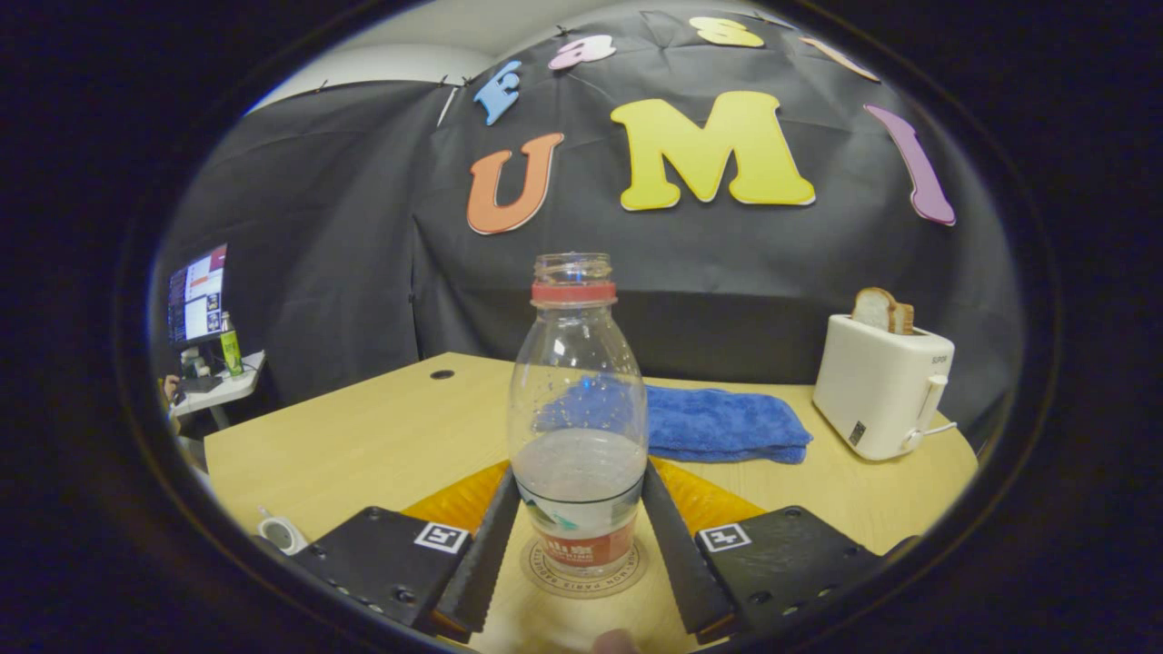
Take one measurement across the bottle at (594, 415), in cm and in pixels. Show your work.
Physical size: about 5.4 cm
Opposite edges: (508, 415), (645, 415)
Apparent size = 645 - 508 = 137 px
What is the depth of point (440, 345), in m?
0.896
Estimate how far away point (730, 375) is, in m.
0.494
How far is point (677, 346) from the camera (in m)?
0.519
